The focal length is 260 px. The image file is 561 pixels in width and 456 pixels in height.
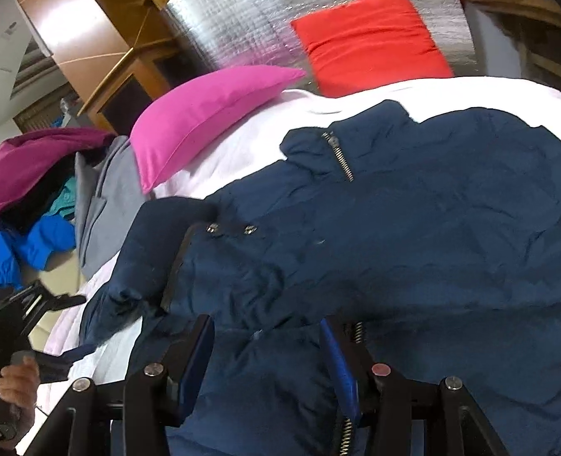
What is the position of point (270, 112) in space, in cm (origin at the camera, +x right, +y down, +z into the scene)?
(-1.8, -24.7, 50.6)

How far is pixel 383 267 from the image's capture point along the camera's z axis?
17.7 cm

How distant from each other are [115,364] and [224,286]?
0.597ft

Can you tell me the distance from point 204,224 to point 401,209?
8.15 inches

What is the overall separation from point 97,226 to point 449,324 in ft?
2.344

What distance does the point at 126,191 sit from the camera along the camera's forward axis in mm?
568

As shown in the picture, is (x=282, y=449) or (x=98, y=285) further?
(x=98, y=285)

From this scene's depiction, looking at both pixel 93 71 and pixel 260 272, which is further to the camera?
pixel 93 71

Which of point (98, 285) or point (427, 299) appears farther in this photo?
point (98, 285)

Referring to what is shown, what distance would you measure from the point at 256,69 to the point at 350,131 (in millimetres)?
312

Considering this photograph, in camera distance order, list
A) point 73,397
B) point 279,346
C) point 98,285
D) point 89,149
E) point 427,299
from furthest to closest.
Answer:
point 89,149, point 98,285, point 279,346, point 427,299, point 73,397

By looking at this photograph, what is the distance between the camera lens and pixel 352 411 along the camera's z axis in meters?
0.058

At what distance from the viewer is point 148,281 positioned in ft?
0.680

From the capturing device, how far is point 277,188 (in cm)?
31.5

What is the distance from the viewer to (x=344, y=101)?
1.700ft

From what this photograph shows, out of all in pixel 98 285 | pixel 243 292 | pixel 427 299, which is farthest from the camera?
pixel 98 285

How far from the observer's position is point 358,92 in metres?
0.573

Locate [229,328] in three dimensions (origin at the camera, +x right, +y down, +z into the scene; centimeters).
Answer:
(-4.2, 8.4, 20.0)

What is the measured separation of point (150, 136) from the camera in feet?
1.440

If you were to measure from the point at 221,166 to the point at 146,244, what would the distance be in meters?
0.330

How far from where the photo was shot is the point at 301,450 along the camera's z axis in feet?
0.350

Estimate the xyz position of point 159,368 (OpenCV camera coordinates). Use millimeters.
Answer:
(-39, 45, 68)

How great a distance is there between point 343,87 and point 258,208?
1.622 ft
